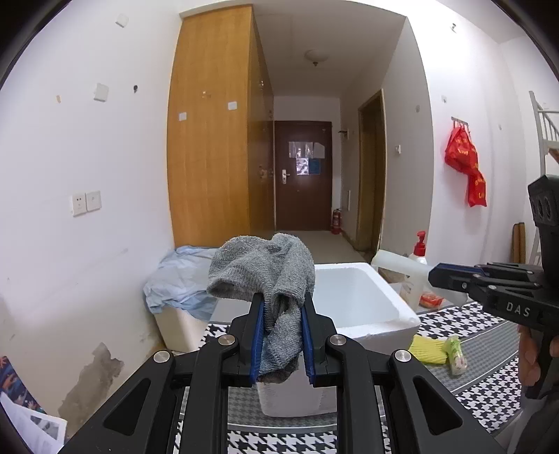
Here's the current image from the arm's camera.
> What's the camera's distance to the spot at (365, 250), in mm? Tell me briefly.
From the lens, the spot at (365, 250) is about 2924 millimetres away.
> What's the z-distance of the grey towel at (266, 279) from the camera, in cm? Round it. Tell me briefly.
The estimated depth of the grey towel at (266, 279) from the camera is 12 centimetres.
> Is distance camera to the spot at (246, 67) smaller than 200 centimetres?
yes
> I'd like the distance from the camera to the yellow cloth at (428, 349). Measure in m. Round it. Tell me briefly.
From the lens, the yellow cloth at (428, 349) is about 0.29 metres away.
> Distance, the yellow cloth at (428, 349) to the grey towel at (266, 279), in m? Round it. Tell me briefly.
Between the yellow cloth at (428, 349) and the grey towel at (266, 279), the distance is 0.38 metres.
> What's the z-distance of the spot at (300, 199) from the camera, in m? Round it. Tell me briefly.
The range from the camera to the spot at (300, 199) is 3.86 metres.
